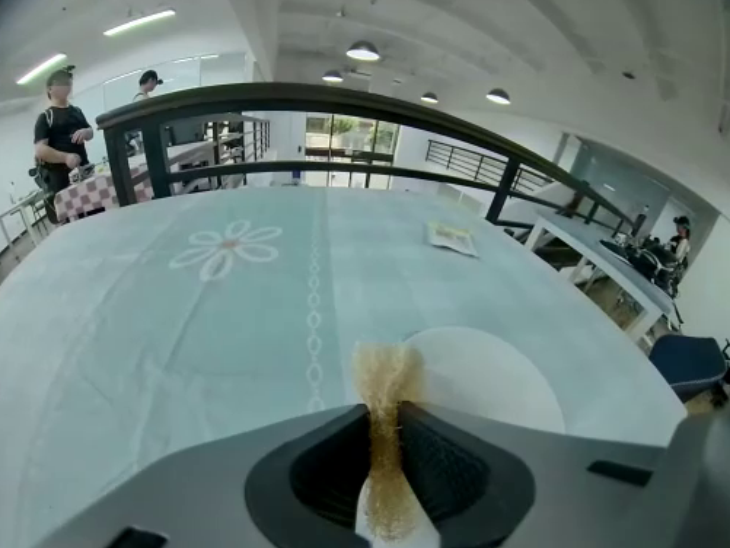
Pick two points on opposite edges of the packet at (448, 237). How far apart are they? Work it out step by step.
True size ≈ 8.7 cm
Edges: (426, 231), (473, 244)
Size in pixels = sqrt((473 - 426)^2 + (244 - 231)^2) = 49 px
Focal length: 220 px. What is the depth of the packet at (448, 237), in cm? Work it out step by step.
Depth = focal length * true size / size in pixels = 220 * 8.7 / 49 = 39.1 cm
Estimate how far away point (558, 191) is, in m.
2.922
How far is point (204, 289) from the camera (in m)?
0.190
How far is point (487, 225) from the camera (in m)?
0.495
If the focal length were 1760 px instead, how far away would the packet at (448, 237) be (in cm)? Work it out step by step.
Depth = focal length * true size / size in pixels = 1760 * 8.7 / 49 = 312.5 cm
